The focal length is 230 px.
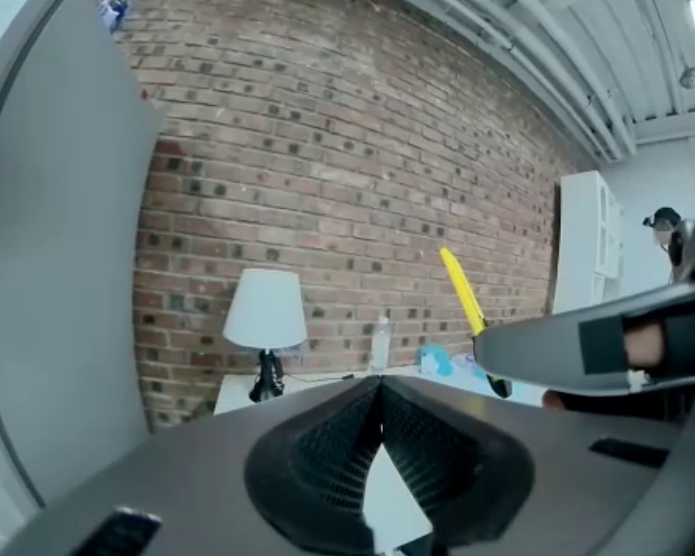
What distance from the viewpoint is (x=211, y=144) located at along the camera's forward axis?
62.8 centimetres

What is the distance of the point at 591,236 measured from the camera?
3.239ft

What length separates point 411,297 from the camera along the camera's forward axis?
0.915 meters

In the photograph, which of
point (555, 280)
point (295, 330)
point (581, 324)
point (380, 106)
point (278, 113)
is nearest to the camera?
point (581, 324)

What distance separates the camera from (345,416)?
0.254 ft

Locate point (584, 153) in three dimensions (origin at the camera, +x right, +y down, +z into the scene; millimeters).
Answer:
(2206, -1157, 1409)

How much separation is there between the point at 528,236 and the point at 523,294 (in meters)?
0.348

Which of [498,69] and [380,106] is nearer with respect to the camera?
[380,106]

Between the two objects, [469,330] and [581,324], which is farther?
[469,330]

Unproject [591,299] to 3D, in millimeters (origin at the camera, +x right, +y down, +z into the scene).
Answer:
(1451, 155, 1003)

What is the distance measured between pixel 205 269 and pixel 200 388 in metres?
0.393

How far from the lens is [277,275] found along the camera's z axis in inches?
22.62

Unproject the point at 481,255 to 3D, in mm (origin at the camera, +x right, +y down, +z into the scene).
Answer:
(639, -104, 1020)

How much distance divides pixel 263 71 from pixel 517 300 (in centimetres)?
161.8

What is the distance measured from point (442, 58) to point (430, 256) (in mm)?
1002

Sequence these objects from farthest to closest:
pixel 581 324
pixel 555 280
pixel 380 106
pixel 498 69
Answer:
pixel 555 280
pixel 498 69
pixel 380 106
pixel 581 324

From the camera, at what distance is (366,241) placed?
82.7 cm

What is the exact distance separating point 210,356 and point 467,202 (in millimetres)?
1178

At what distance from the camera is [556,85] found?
3.055ft

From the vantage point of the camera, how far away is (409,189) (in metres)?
0.856

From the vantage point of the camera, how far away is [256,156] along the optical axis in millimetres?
677

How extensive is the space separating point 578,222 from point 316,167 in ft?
5.185

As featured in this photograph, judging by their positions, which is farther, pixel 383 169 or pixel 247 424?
pixel 383 169
